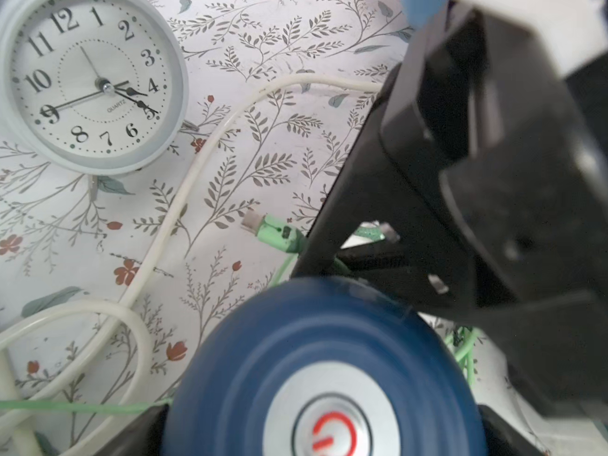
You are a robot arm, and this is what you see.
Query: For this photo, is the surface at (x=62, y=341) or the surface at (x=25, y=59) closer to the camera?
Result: surface at (x=25, y=59)
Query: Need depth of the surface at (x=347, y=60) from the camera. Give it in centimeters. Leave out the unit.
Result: 29.6
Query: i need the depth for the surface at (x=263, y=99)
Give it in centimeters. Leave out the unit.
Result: 27.2
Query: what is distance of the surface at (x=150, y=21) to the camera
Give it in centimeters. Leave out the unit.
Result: 18.0
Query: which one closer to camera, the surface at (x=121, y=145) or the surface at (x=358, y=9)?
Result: surface at (x=121, y=145)
